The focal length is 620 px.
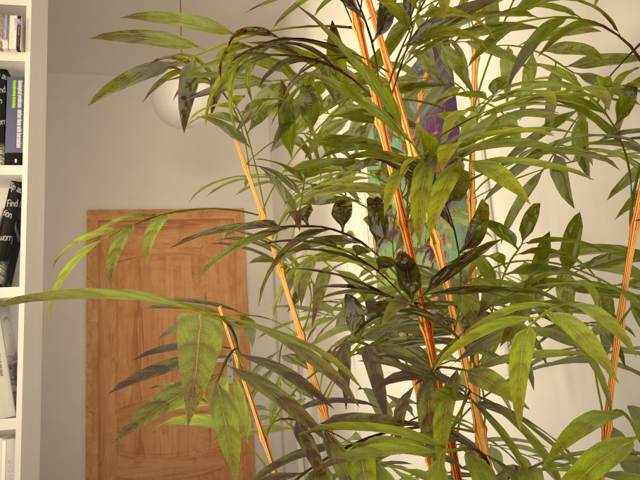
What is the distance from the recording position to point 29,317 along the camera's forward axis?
5.84ft

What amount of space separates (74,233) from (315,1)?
6.46 feet

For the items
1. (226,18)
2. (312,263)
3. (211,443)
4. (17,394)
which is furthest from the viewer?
(211,443)

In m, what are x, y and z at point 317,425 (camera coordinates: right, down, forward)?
(0.00, 0.13, 0.44)

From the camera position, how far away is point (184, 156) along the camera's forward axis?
387 cm

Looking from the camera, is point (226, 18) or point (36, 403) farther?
point (226, 18)

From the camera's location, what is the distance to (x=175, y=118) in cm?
270

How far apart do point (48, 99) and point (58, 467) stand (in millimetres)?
2140

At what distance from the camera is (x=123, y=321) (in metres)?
3.62

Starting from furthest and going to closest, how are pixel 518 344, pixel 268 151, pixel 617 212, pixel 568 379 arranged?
pixel 268 151, pixel 568 379, pixel 617 212, pixel 518 344

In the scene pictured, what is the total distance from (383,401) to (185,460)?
3317 mm

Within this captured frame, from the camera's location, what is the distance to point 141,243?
372 centimetres

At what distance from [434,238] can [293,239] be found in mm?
163

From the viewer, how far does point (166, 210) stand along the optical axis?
12.4ft

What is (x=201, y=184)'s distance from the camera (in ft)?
12.7

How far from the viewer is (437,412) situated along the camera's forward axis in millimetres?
452

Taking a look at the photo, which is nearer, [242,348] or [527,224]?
[527,224]

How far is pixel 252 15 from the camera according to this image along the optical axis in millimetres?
3306

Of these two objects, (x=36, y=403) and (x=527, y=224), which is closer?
(x=527, y=224)

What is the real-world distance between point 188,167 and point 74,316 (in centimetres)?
112

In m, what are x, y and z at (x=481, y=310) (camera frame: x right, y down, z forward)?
(0.14, 0.06, 0.55)

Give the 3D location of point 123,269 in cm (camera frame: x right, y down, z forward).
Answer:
(-117, 17, 368)

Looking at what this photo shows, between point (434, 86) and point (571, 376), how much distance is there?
581 mm
